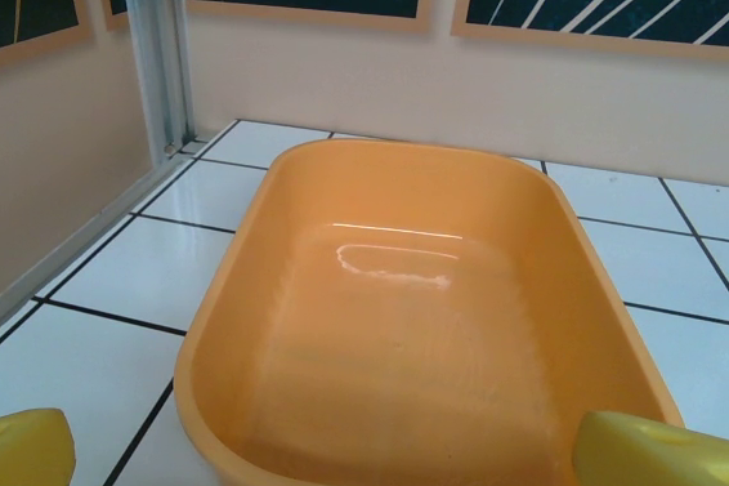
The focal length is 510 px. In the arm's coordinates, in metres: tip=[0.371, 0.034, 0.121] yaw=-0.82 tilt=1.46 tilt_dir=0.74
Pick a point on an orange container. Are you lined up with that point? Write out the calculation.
Orange container: pixel (411, 330)
Spot straight below the gripper: below the image
Gap right in the image ≈ 0.054 m
Gap up in the image ≈ 0.148 m
Image right, in the arm's axes = (cos(yaw), sin(yaw)) = (cos(-0.82), sin(-0.82)) = (0.682, -0.731)
Image up, in the arm's axes = (-sin(yaw), cos(yaw)) = (0.731, 0.682)
Move = gap right × image right + gap up × image up = 0.054 × (0.682, -0.731) + 0.148 × (0.731, 0.682) = (0.145, 0.061) m
Goal = tip + move = (0.371, 0.034) + (0.145, 0.061) = (0.516, 0.095) m
Length of the move = √(0.145² + 0.061²) = 0.157 m
Lined up (within 0.02 m)? 0.157 ≥ 0.02, so no
